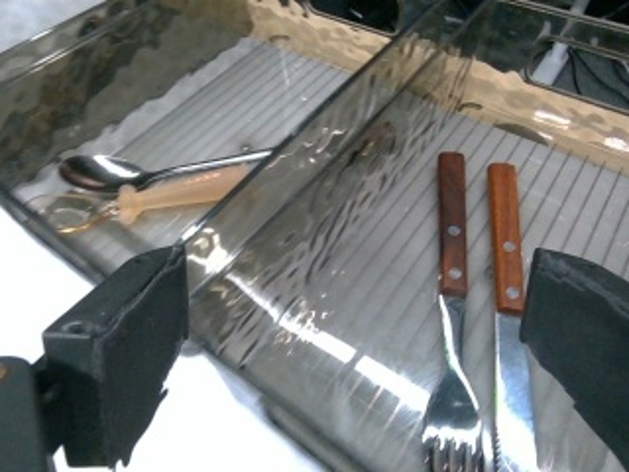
Query: Range to the point at (470, 260)?
(A) 47.6 centimeters
(B) 23.2 centimeters
Result: (B)
Query: What's the distance to the knife at (506, 286) from the camera position?
(A) 21.2 centimeters
(B) 11.2 centimeters
Result: (A)
Query: farther from camera: the metal spoon at (107, 172) than the fork at (451, 295)?
(A) Yes
(B) No
Result: (A)
Query: Judging by depth only, is the pale-handled utensil at (181, 193) nearer to the viewer than the point at (24, 443)?
(A) Yes
(B) No
Result: (B)
Query: Give the 3D distance separating the metal spoon at (107, 172) and the fork at (451, 295).
(A) 53.9 centimeters
(B) 13.4 centimeters
(C) 21.3 centimeters
(D) 33.9 centimeters
Result: (C)
Query: How far is the point at (555, 311) from me, looking through this camera?
(A) 15.4 centimeters
(B) 8.7 centimeters
Result: (B)
Query: Length of the straight line joining the pale-handled utensil at (181, 193) and the point at (470, 260)?
(A) 1.9 centimeters
(B) 8.2 centimeters
(C) 16.9 centimeters
(D) 4.0 centimeters
Result: (C)
Query: Give an estimate of the distance between the knife at (506, 286) and the point at (417, 368).
(A) 3.6 centimeters
(B) 2.2 centimeters
(C) 10.2 centimeters
(D) 6.1 centimeters
Result: (D)
